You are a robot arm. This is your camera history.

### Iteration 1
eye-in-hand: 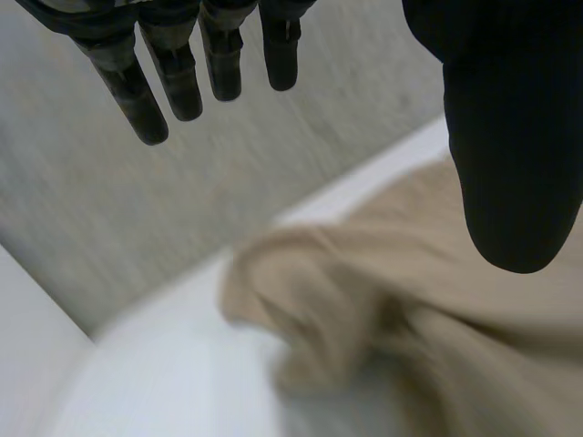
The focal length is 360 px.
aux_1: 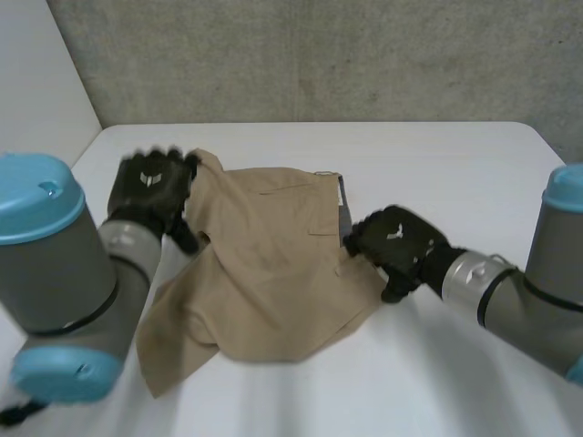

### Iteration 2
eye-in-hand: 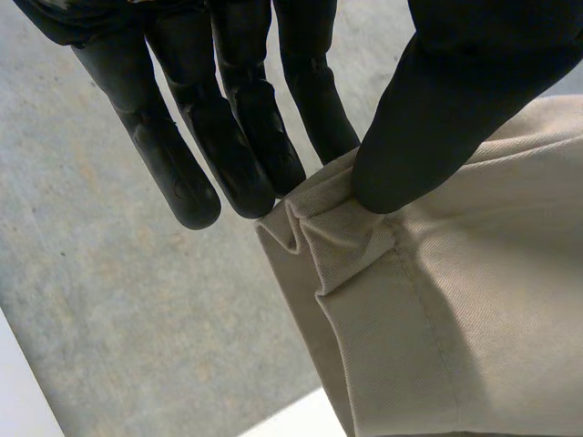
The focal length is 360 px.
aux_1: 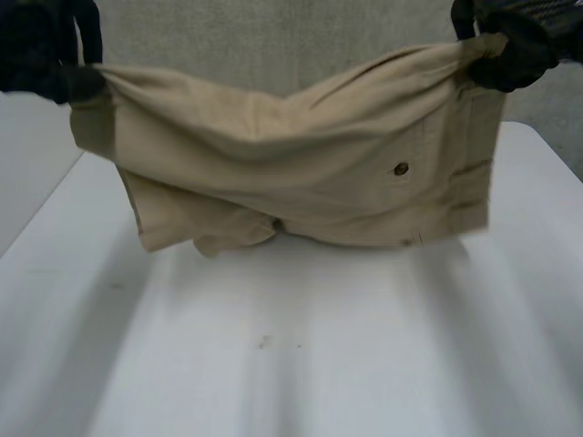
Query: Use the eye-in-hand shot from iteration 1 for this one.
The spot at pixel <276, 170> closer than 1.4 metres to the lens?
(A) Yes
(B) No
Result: A
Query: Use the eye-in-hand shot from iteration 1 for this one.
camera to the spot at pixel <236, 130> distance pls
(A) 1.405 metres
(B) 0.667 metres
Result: B
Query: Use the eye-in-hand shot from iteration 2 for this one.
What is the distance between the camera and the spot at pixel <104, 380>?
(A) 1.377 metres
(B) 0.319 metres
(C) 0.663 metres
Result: C
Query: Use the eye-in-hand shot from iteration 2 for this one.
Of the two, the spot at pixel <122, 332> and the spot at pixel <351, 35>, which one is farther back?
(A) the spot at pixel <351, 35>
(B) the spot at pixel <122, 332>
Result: A
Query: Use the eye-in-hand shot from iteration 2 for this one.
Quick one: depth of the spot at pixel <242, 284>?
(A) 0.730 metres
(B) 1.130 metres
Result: A
